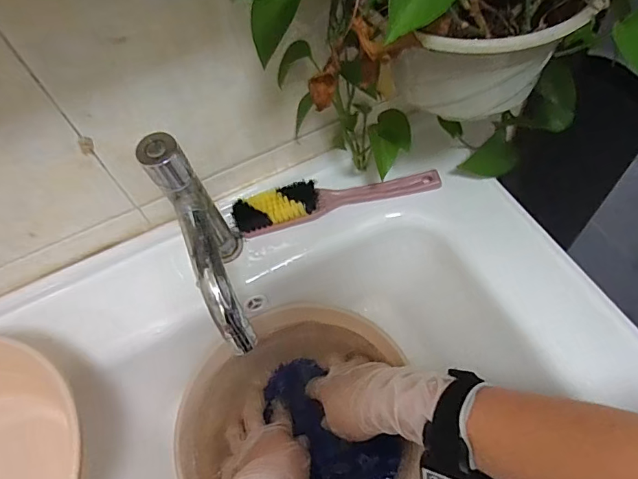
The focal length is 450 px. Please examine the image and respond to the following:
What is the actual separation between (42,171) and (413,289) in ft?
1.25

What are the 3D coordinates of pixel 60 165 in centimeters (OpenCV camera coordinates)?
(-22.2, -6.4, 39.6)

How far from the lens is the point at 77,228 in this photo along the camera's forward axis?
46.0 cm

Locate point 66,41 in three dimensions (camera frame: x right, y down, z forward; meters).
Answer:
(-0.178, -0.140, 0.324)

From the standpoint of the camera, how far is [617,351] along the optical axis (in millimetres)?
390

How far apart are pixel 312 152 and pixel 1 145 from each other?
289 mm

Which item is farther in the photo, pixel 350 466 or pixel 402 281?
pixel 402 281

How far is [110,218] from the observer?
47.4 cm

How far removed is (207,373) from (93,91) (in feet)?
0.93

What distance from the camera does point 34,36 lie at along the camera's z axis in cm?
31.3

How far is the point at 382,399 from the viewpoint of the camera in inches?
13.86

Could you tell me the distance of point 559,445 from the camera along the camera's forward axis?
266mm

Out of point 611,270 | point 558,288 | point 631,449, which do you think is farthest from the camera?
point 611,270

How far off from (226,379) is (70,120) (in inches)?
11.21

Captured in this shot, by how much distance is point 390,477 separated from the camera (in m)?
0.40

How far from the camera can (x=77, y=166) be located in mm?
405

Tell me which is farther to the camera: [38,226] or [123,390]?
[123,390]

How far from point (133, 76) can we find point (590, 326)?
444 mm

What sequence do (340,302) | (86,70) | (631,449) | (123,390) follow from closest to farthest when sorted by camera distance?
1. (631,449)
2. (86,70)
3. (123,390)
4. (340,302)

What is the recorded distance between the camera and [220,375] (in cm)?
47.6

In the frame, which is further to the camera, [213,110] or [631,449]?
[213,110]

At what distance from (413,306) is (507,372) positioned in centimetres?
12.0

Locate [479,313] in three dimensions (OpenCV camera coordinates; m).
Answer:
(0.165, 0.076, 0.461)
